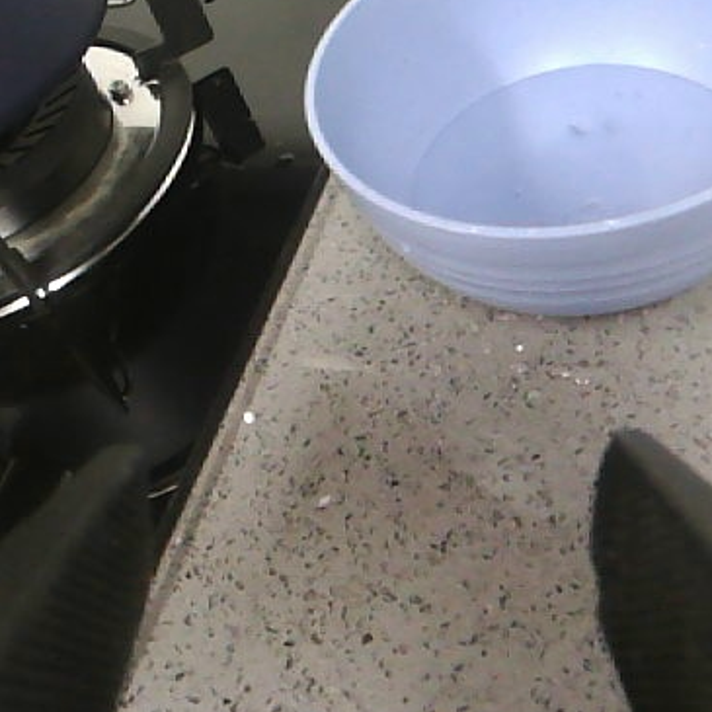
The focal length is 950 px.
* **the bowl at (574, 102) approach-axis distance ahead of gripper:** 225 millimeters
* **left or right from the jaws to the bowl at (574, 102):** right
